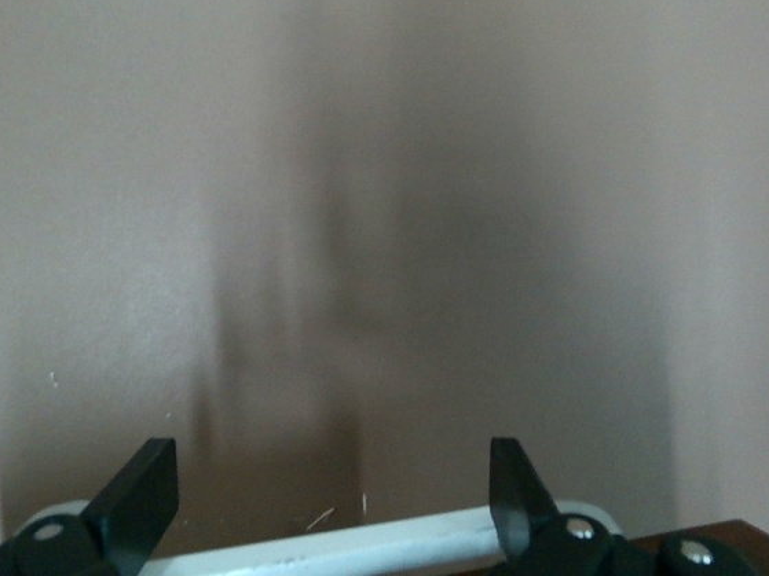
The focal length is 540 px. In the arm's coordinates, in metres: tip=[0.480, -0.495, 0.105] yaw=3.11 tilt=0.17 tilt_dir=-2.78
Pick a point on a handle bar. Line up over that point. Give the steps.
Handle bar: pixel (334, 549)
Spot straight below the gripper: (312, 367)
Error right in the picture: about -0.003 m
Error up in the picture: about -0.015 m
Picture right, in the arm's axes = (cos(yaw), sin(yaw)) = (cos(3.11), sin(3.11)) = (-1.000, 0.032)
Picture up, in the arm's axes = (-sin(yaw), cos(yaw)) = (-0.032, -1.000)
Move = error right * picture right + error up * picture up = -0.003 * (-1.000, 0.032) + (-0.015) * (-0.032, -1.000) = (0.003, 0.015) m
Target = tip + move = (0.480, -0.495) + (0.003, 0.015) = (0.483, -0.480) m
Distance to move = sqrt(0.003^2 + 0.015^2) = 0.015 m
Lined up already (within 0.02 m)? 0.015 < 0.02, so yes
